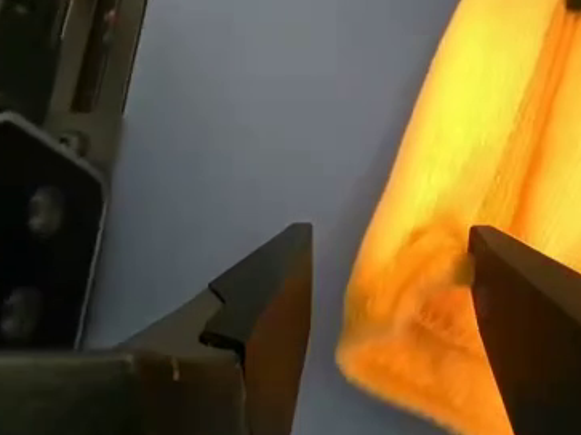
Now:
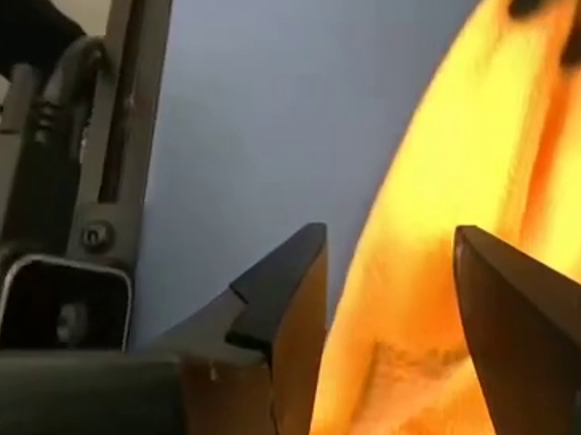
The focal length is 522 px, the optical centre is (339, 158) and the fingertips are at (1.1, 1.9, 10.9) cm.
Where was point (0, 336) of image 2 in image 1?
out of view
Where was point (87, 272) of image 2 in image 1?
[63, 159]
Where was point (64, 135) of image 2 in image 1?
[47, 16]
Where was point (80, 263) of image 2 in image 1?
[56, 148]
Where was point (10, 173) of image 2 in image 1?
out of view
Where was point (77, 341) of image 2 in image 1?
[51, 235]
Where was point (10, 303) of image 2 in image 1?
out of view
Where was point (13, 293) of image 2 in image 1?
out of view
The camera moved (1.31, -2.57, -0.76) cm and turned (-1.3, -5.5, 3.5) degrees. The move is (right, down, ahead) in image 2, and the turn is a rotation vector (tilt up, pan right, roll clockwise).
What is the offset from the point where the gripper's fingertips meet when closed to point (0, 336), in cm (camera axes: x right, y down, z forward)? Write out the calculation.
Same point in image 1: out of view, so can't triangulate
Estimated depth ≈ 10.6 cm
Right of the camera = (x − centre x) × depth ÷ focal length = (0 − 339) × 10.6 ÷ 522 = -6.9 cm
Down from the camera = (y − centre y) × depth ÷ focal length = (336 − 158) × 10.6 ÷ 522 = 3.6 cm
Offset = (right, down, depth) − fingertips = (-6.9, 3.6, 10.6) − (1.1, 1.9, 10.9) = (-8.0, 1.7, -0.3) cm
Between the fingers? no
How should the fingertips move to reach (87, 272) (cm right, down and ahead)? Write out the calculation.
Same point in image 1: (63, 159)
Lens distortion: small
Corrected for the turn = (63, 159) rotated by (1.3, 5.5, -3.5) degrees = (124, 162)
Disparity in y = 162 − 272 = -110 px
Pixels from centre = 162 − 158 = 4 px
Depth = (focal length × move down − pixels from centre × move ahead) ÷ disparity = (522 × (-2.57) − 4 × (-0.76)) ÷ (-110) = (-1341.54 − (-3.04)) ÷ (-110) = -1338.5 ÷ (-110) = 12.2 cm
Right of the camera = (x − centre x) × depth ÷ focal length = (87 − 339) × 12.2 ÷ 522 = -5.9 cm
Down from the camera = (y − centre y) × depth ÷ focal length = (272 − 158) × 12.2 ÷ 522 = 2.7 cm
Offset = (right, down, depth) − fingertips = (-5.9, 2.7, 12.2) − (1.1, 1.9, 10.9) = (-7.0, 0.8, 1.3) cm
Between the fingers? no
